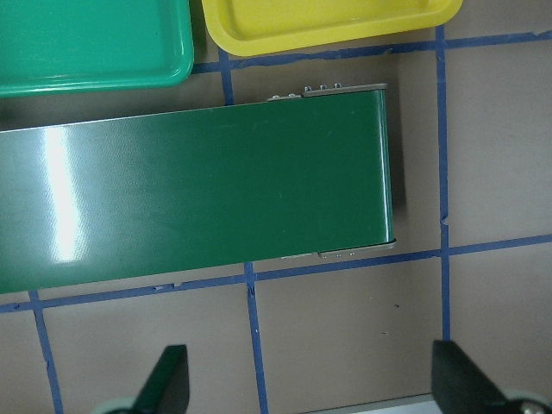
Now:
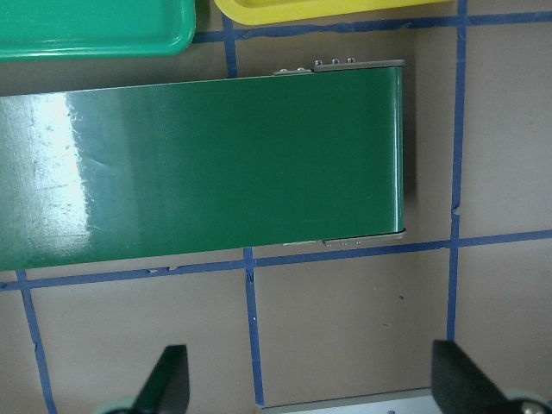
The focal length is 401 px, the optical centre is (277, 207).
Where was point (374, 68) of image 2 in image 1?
[359, 92]
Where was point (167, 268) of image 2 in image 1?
[172, 285]
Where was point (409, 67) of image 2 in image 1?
[391, 90]
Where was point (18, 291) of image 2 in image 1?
[31, 311]
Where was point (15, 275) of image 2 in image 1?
[28, 296]
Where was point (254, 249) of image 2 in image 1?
[254, 264]
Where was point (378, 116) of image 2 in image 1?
[364, 135]
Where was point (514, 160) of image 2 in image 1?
[497, 172]
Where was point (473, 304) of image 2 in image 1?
[466, 310]
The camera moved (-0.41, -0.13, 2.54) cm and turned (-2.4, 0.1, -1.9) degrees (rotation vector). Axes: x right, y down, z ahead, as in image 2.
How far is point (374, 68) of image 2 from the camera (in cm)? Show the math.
In image 1: (359, 92)
Lens distortion: small
Corrected for the turn = (359, 92) rotated by (2.4, -0.1, 1.9) degrees = (363, 76)
Parallax in x = 363 - 374 = -11 px
Pixels from centre = 363 - 277 = 86 px
Depth = (focal length * move right - pixels from centre * move ahead) / parallax = (401 * (-0.41) - 86 * 2.54) / (-11) = (-164.41 - 218.44) / (-11) = -382.85 / (-11) = 34.8 cm
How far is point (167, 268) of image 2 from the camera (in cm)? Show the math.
In image 1: (172, 285)
Lens distortion: small
Corrected for the turn = (172, 285) rotated by (2.4, -0.1, 1.9) degrees = (170, 264)
Parallax in y = 264 - 268 = -4 px, too small to triangulate
Depth ≈ 44.4 cm
